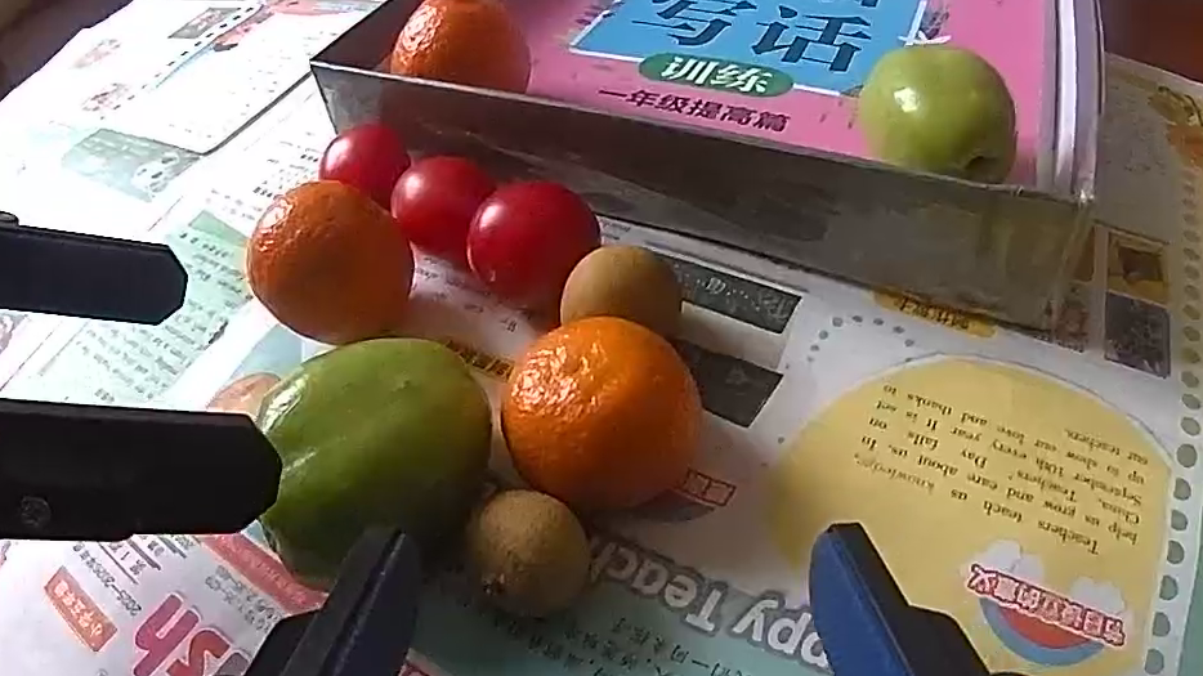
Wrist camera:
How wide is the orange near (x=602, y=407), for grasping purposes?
~3.7cm
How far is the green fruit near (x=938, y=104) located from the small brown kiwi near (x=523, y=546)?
~13.2cm
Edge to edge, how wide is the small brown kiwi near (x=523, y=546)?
~2.1cm
